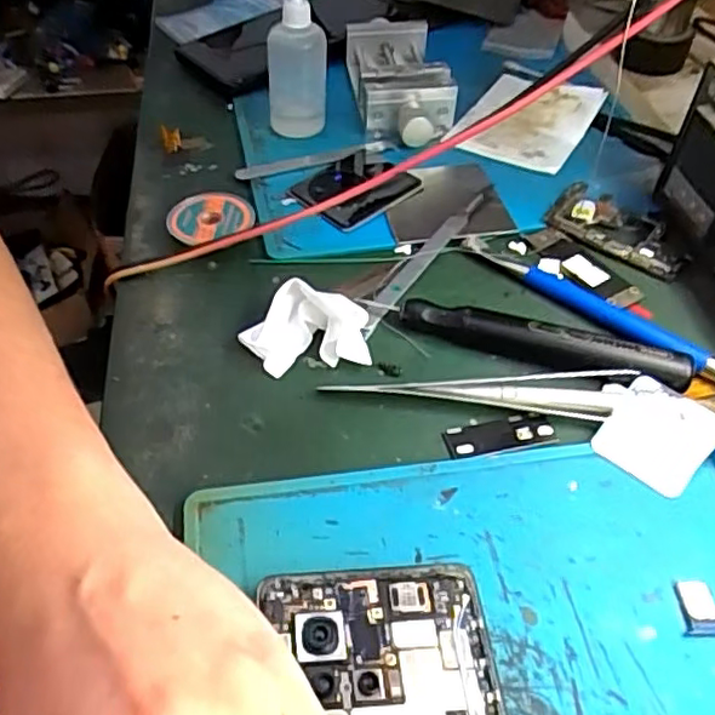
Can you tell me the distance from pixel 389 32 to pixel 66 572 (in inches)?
16.67

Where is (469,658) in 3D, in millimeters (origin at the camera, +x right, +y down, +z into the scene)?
(35, 95, 230)

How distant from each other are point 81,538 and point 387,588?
10.2cm

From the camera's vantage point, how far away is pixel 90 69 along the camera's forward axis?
0.982 m

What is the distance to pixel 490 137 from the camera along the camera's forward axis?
442mm

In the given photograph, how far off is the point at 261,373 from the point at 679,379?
17.7cm

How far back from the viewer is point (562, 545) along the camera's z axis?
264 millimetres

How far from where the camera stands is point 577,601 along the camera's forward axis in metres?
0.251

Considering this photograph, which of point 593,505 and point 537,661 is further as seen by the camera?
point 593,505

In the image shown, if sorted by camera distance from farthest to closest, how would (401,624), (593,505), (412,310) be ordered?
1. (412,310)
2. (593,505)
3. (401,624)

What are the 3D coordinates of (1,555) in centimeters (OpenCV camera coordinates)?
(-10.2, 5.7, 19.9)

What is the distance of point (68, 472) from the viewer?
0.692 feet

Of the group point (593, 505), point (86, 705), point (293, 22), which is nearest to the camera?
point (86, 705)

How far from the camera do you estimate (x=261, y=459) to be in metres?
0.288

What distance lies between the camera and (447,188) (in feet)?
1.342

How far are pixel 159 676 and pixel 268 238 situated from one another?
24.1 cm

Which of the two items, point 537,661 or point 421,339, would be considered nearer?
point 537,661

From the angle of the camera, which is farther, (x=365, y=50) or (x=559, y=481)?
(x=365, y=50)

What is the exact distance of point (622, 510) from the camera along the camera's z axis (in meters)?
0.274

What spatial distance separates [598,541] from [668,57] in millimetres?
336

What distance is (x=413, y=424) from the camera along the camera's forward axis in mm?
299

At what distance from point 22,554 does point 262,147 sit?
1.030 feet

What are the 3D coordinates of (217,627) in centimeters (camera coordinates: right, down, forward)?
(-3.7, 7.1, 18.6)
